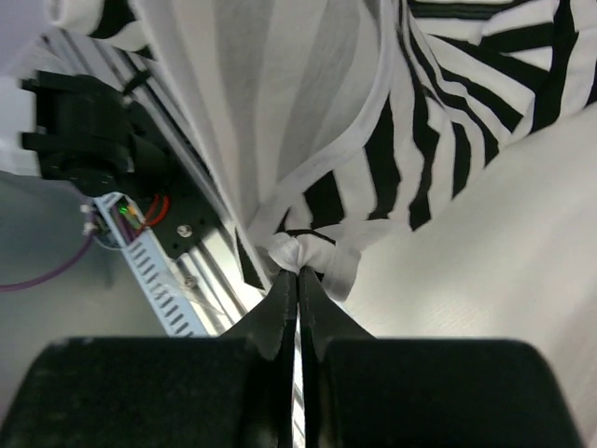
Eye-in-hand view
Operator: How far is point [48, 203] from where the picture was taken?
Options: 1.55 metres | 0.47 metres | 0.26 metres | 0.85 metres
Robot: 0.47 metres
Operator: does point [76, 257] exceed 0.9 metres in distance from the camera
Options: Yes | No
Robot: No
Operator: Tell me the distance from the viewpoint to point [550, 175].
Options: 0.30 metres | 0.63 metres
Robot: 0.30 metres
Operator: distance camera point [29, 401]
Options: 0.03 metres | 0.06 metres
Robot: 0.03 metres
